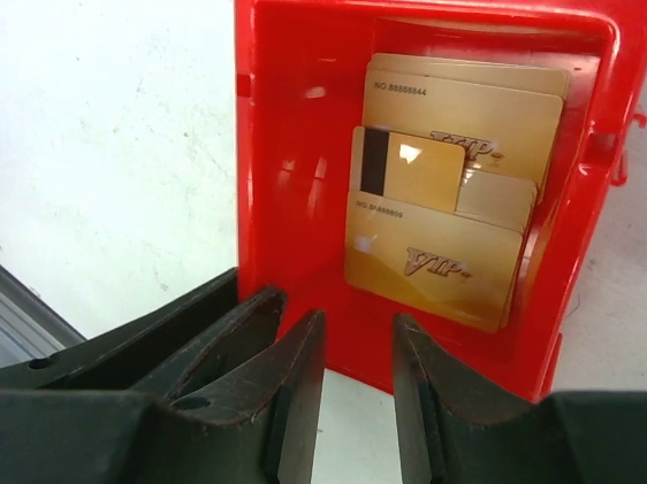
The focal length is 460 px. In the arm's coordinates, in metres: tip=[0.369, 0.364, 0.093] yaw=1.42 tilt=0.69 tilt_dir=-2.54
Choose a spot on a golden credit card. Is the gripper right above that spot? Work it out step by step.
Golden credit card: at (435, 262)
Spot straight below the gripper: (441, 250)
Gap right in the image ≈ -0.003 m
Gap up in the image ≈ -0.007 m
Image right, in the arm's axes = (cos(yaw), sin(yaw)) = (cos(1.42), sin(1.42)) = (0.150, 0.989)
Image up, in the arm's axes = (-sin(yaw), cos(yaw)) = (-0.989, 0.150)
Move = gap right × image right + gap up × image up = -0.003 × (0.150, 0.989) + (-0.007) × (-0.989, 0.150) = (0.006, -0.004) m
Goal = tip + move = (0.369, 0.364) + (0.006, -0.004) = (0.375, 0.360) m
Length of the move = √(0.006² + (-0.004)²) = 0.007 m
Lined up (within 0.02 m)? 0.007 < 0.02, so yes
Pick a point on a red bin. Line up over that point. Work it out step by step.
Red bin: at (305, 44)
Spot straight below the gripper: (441, 250)
Gap right in the image ≈ -0.041 m
Gap up in the image ≈ 0.086 m
Image right, in the arm's axes = (cos(yaw), sin(yaw)) = (cos(1.42), sin(1.42)) = (0.150, 0.989)
Image up, in the arm's axes = (-sin(yaw), cos(yaw)) = (-0.989, 0.150)
Move = gap right × image right + gap up × image up = -0.041 × (0.150, 0.989) + 0.086 × (-0.989, 0.150) = (-0.091, -0.028) m
Goal = tip + move = (0.369, 0.364) + (-0.091, -0.028) = (0.278, 0.336) m
Length of the move = √((-0.091)² + (-0.028)²) = 0.095 m
Lined up before the move (within 0.02 m)? 0.095 ≥ 0.02, so no
